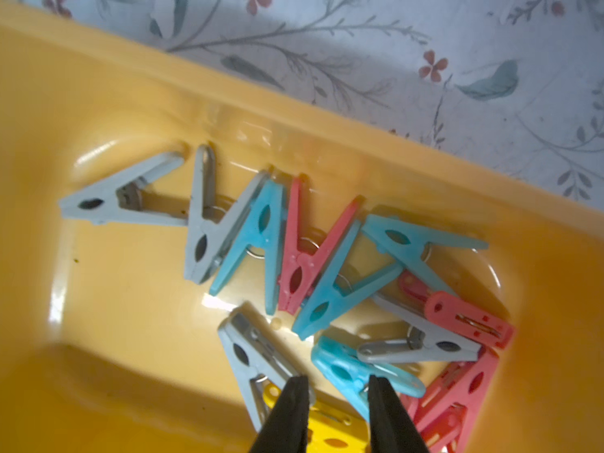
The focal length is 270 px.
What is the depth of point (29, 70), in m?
0.092
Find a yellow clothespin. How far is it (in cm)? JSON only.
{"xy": [336, 430], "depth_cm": 13.4}
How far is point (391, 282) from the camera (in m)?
0.132
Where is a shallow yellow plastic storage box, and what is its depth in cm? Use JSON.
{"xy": [95, 388], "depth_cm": 14.3}
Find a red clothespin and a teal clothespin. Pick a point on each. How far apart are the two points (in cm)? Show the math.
Red clothespin: pixel (452, 313), depth ≈ 11.5 cm
Teal clothespin: pixel (401, 239), depth ≈ 12.6 cm
Gap across the image ≈ 3.5 cm
Depth gap = 12.6 − 11.5 = 1.1 cm
Total distance = √(gap across the image² + depth gap²) = √(3.5² + 1.1²) = 3.7 cm
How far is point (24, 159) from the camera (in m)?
0.109
